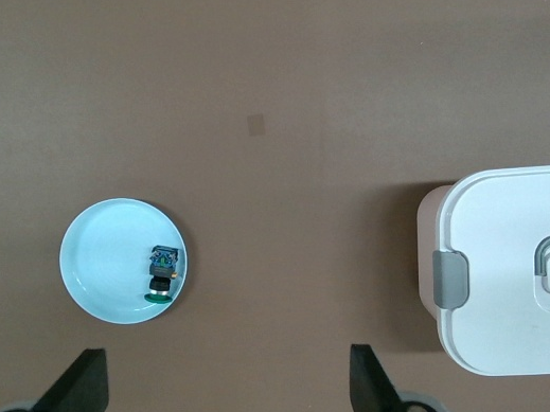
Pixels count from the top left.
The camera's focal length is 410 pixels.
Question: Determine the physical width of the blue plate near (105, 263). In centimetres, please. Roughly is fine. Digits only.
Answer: 18

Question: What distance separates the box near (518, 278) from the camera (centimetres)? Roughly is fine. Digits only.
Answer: 45

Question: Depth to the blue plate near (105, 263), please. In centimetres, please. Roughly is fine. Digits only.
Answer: 61

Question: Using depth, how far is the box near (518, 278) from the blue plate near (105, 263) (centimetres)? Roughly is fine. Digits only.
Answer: 54

